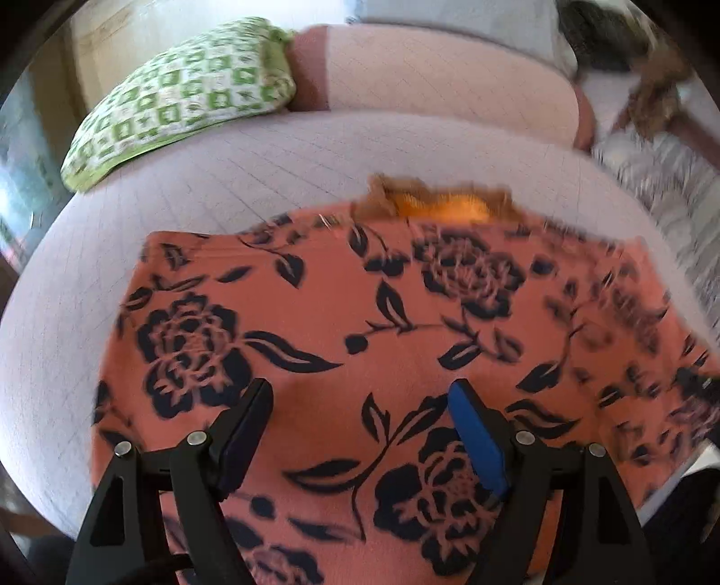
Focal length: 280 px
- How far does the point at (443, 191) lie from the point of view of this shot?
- ~0.235 meters.
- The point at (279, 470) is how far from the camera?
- ~0.099 meters.
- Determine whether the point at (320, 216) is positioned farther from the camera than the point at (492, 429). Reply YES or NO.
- YES.
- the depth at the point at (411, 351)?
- ~0.134 meters.
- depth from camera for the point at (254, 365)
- ~0.129 meters.
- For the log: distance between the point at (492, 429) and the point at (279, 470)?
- ~0.085 meters.
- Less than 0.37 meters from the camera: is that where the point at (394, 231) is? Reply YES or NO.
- YES.
